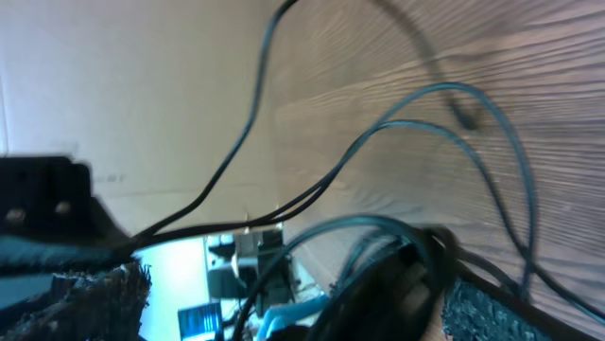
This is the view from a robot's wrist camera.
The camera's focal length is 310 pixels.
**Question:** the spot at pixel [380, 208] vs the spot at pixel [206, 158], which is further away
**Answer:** spot at pixel [206, 158]

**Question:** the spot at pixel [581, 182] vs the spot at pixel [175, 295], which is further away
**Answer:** spot at pixel [175, 295]

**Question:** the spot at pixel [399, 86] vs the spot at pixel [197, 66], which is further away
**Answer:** spot at pixel [197, 66]

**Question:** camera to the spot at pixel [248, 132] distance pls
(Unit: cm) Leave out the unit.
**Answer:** 92.3

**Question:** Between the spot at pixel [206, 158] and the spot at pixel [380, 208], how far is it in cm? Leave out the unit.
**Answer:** 60.2

